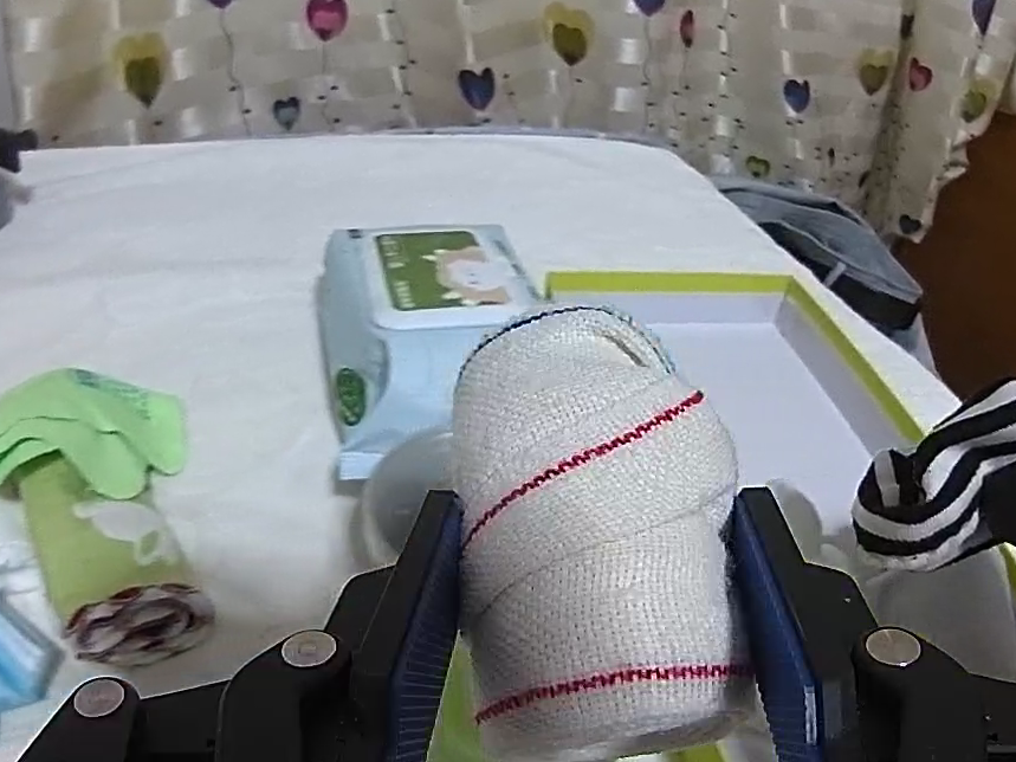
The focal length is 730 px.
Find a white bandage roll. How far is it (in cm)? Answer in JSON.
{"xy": [591, 467], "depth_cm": 10.1}
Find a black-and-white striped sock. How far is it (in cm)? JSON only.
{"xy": [920, 499], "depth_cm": 13.8}
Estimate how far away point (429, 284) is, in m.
0.290
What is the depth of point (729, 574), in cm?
10.0
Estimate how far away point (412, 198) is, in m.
0.497
